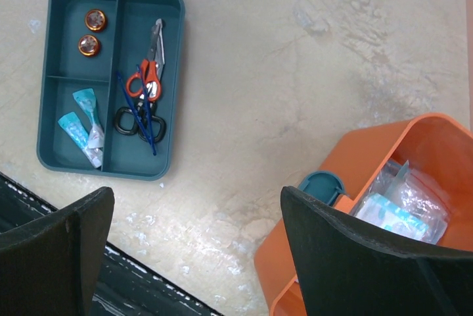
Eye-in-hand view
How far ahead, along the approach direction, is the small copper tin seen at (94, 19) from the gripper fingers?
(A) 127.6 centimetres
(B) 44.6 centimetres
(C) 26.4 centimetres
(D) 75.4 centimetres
(C) 26.4 centimetres
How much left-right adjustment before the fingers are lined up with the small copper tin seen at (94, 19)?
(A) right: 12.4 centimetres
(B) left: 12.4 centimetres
(B) left: 12.4 centimetres
